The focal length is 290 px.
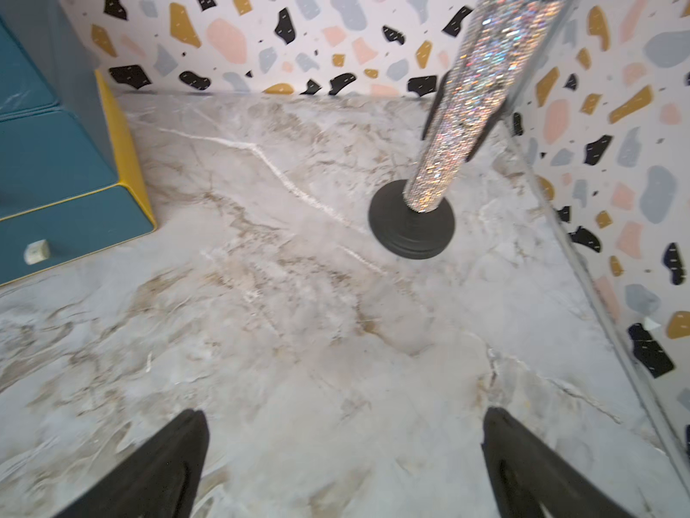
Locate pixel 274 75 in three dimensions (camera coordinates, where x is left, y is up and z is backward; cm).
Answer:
(12.1, 29.4, -49.7)

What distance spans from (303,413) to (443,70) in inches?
21.53

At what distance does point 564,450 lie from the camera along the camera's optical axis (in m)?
0.27

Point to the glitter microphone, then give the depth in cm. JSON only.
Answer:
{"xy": [470, 103], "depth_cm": 18.4}

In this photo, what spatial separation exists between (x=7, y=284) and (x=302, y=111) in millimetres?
412

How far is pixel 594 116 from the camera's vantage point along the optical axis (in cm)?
40.5

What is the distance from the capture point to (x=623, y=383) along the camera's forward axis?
0.31 meters

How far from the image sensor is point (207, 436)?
0.10 meters

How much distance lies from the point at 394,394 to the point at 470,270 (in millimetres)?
169

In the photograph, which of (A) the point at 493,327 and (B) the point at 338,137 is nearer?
(A) the point at 493,327

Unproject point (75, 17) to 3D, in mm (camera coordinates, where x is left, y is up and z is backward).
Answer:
(383, 319, -409)

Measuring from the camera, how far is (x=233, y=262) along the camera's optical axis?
0.33 meters

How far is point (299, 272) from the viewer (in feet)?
1.10

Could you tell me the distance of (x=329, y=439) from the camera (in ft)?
0.85

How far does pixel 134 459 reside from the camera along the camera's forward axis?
0.07 m

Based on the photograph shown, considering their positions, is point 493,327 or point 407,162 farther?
point 407,162

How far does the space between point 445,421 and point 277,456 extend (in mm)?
155

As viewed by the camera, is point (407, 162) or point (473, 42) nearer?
point (473, 42)
